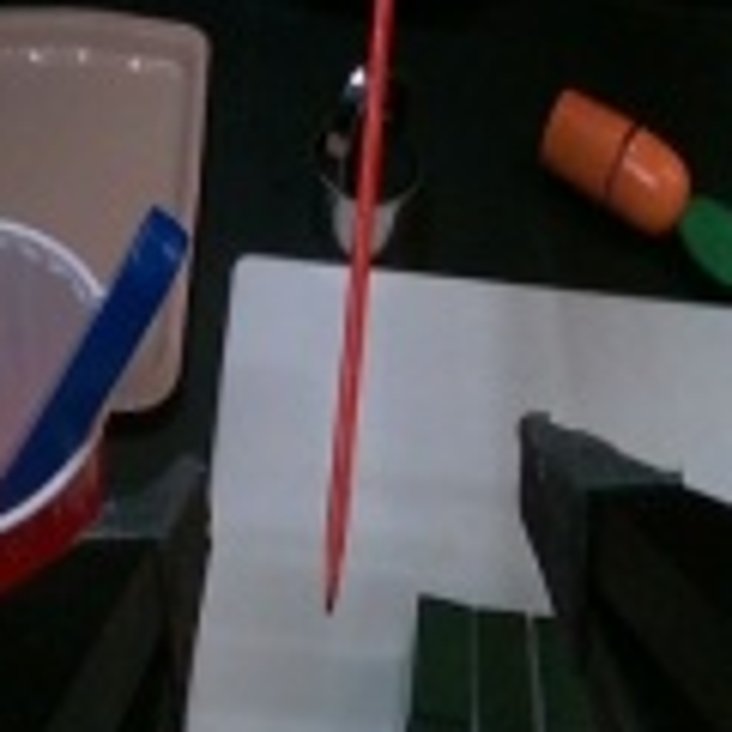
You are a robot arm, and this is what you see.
Query: closest to cam between the surface at (565, 396) and the surface at (323, 3)?
Result: That's the surface at (565, 396).
Query: How far does the surface at (565, 396) sit from the surface at (136, 63)?
Result: They're about 29 cm apart.
Query: Find the distance between the surface at (111, 33) and the surface at (323, 3).
Result: They're about 14 cm apart.
Query: The surface at (136, 63) — depth?
Result: 56 cm from the camera.
Query: Is the surface at (111, 33) less than 90 cm out from the lens?
Result: Yes.
Query: What depth does the camera see the surface at (220, 154) at?
Result: Somewhere near 53 cm.
